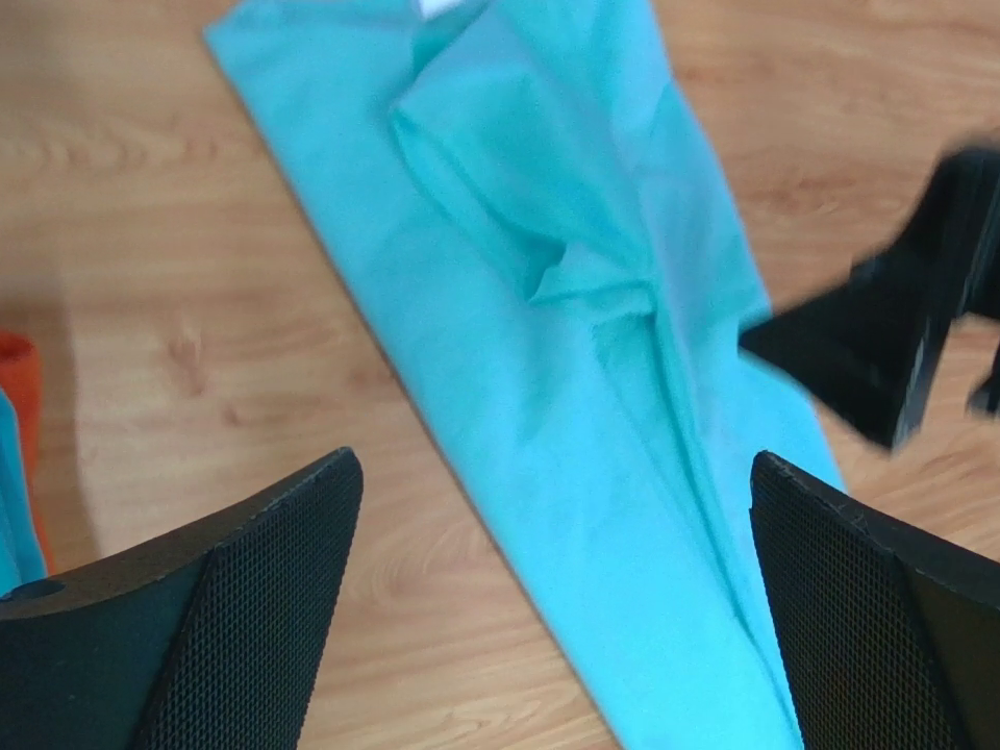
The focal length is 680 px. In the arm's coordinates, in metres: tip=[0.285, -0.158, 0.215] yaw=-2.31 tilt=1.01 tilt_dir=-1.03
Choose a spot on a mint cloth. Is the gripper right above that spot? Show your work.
Mint cloth: pixel (490, 147)
Going straight down, the gripper lands at: (383, 446)
Gap right in the picture ~ 0.047 m
Gap up in the picture ~ 0.158 m
Picture right, in the arm's axes = (cos(yaw), sin(yaw)) = (cos(-2.31), sin(-2.31)) = (-0.674, -0.739)
Picture up, in the arm's axes = (-sin(yaw), cos(yaw)) = (0.739, -0.674)
Move = gap right * picture right + gap up * picture up = 0.047 * (-0.674, -0.739) + 0.158 * (0.739, -0.674) = (0.085, -0.141) m
Goal = tip + move = (0.285, -0.158) + (0.085, -0.141) = (0.370, -0.299) m
Distance to move = sqrt(0.085**2 + (-0.141)**2) = 0.165 m
Lined up (within 0.02 m)? 0.165 >= 0.02, so no
